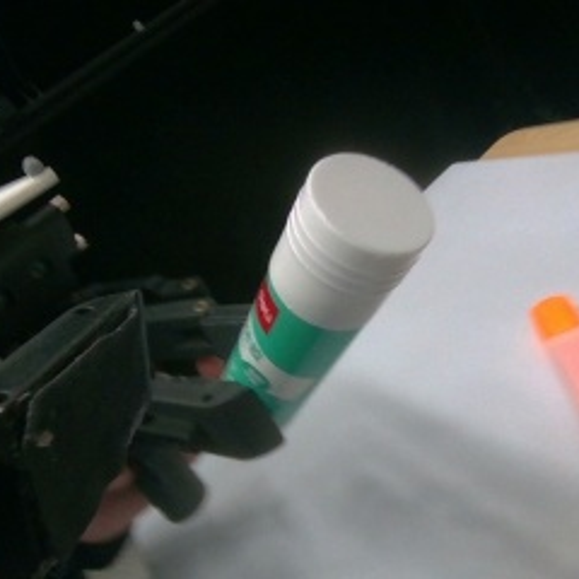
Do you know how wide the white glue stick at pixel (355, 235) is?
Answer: Close to 2.3 centimeters.
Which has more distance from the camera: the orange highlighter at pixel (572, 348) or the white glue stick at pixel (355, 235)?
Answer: The orange highlighter is more distant.
